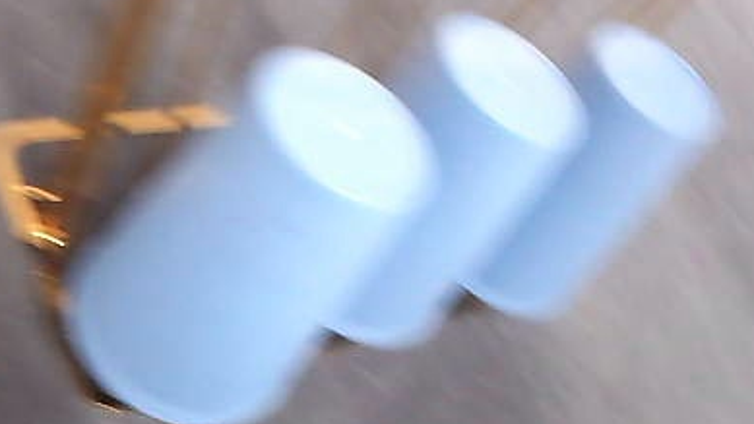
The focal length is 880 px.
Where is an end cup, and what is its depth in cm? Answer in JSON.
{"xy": [243, 266], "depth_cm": 24.7}
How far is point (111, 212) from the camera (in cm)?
37.0
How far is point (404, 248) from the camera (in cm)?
31.2
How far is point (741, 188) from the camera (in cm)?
61.9
